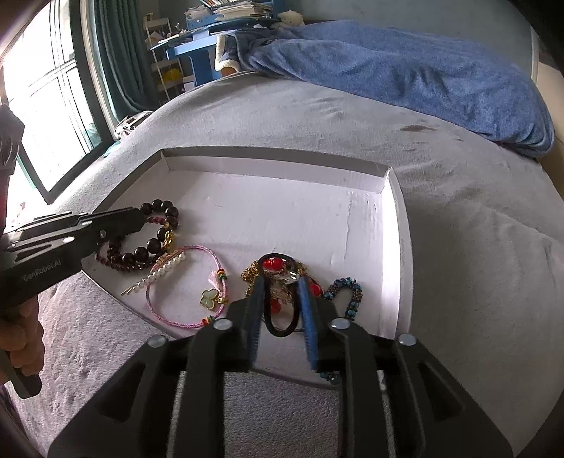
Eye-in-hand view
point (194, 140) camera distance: 13.3 inches
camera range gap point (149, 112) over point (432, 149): 35.7 inches
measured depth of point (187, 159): 9.9 inches
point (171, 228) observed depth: 7.5 inches
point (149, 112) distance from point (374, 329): 68.6 inches
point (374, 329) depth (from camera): 4.8 inches
